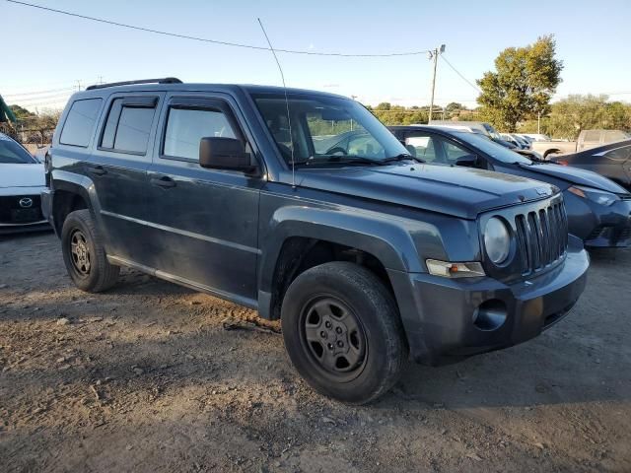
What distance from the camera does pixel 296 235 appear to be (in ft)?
10.0

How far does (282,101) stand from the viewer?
3.69 m

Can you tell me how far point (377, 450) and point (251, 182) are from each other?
176 cm

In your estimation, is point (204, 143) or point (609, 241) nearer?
point (204, 143)

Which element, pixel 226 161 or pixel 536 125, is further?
pixel 536 125

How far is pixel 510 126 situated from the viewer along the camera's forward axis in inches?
1577

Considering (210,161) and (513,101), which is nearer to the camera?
(210,161)

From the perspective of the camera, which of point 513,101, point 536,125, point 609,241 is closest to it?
point 609,241

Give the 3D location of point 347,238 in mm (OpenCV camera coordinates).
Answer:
(177, 14, 2822)

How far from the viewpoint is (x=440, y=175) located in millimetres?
3246

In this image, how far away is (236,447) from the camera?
2.58m

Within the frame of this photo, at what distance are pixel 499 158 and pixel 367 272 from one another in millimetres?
4402

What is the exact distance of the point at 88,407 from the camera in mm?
2920

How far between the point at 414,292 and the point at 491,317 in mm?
413

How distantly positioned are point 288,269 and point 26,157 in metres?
7.18

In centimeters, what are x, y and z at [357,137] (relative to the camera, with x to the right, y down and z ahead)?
(32, -76, 391)

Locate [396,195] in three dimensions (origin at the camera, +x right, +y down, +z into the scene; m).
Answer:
(0.44, -0.22, 2.78)

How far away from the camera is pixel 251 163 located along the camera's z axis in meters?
3.29

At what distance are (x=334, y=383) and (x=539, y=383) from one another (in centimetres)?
137

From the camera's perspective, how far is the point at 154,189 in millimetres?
3889

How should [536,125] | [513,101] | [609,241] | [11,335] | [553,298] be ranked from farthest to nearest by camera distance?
[536,125]
[513,101]
[609,241]
[11,335]
[553,298]

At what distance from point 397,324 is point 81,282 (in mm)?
3471

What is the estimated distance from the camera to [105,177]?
14.3ft
